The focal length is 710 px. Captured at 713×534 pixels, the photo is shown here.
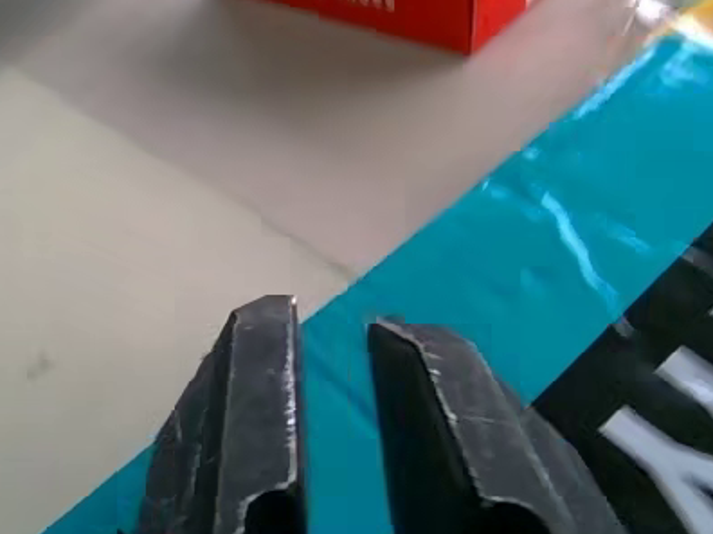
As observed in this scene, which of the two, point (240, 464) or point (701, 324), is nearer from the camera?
point (240, 464)

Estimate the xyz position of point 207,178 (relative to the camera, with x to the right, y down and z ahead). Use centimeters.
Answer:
(-6.2, -3.7, 29.3)

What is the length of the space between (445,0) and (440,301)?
0.190m

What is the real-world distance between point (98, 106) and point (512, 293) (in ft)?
0.859

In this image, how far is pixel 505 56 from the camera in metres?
0.319

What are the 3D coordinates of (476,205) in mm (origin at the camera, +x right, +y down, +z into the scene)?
(28, -14, 171)

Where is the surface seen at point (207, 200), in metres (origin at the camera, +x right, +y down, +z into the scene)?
(-0.060, -0.027, 0.284)

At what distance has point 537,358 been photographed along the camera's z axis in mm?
144

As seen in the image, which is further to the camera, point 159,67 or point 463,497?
point 159,67

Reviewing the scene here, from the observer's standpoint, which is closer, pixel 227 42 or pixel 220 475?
pixel 220 475

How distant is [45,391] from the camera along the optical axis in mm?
230

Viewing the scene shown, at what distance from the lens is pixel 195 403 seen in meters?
0.073

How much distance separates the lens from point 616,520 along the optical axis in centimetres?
6.6

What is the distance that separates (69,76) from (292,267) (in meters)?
0.200

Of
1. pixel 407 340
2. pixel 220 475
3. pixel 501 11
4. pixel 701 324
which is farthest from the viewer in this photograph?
pixel 501 11

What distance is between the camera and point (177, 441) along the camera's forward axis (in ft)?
0.228

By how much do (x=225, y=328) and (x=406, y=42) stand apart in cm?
27.7

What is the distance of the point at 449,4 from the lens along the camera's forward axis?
1.001ft

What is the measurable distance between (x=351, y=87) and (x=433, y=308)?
189 mm

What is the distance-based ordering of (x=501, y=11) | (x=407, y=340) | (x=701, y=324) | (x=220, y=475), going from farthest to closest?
(x=501, y=11) > (x=701, y=324) > (x=407, y=340) > (x=220, y=475)

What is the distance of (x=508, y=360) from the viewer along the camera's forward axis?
145 millimetres

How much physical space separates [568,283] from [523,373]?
0.025m

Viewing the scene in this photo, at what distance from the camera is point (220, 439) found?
0.217 ft
